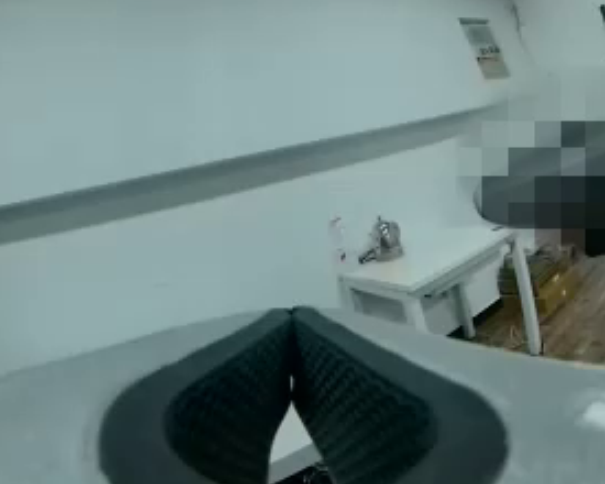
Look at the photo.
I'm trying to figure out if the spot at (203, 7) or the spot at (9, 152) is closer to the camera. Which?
The spot at (9, 152)
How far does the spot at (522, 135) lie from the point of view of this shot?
Approximately 8.2 feet
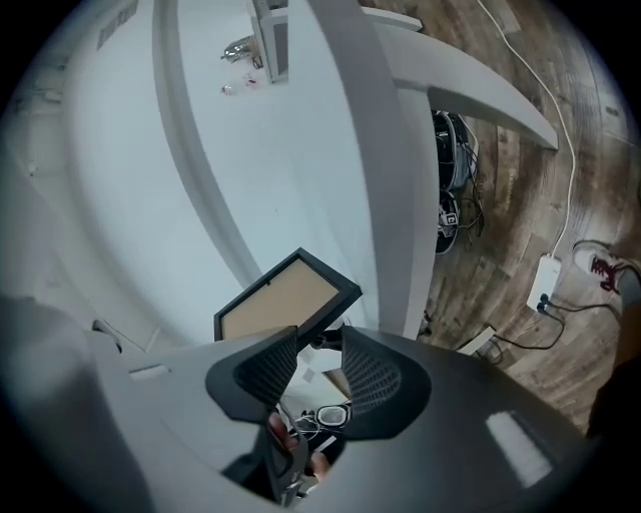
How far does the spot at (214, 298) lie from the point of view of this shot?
Approximately 4.0 feet
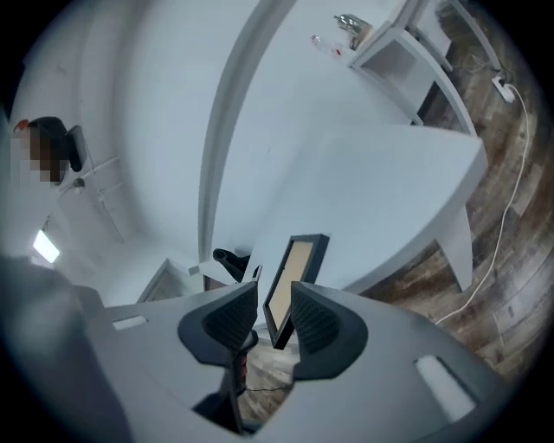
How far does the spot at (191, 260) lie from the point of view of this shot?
Approximately 7.6 feet
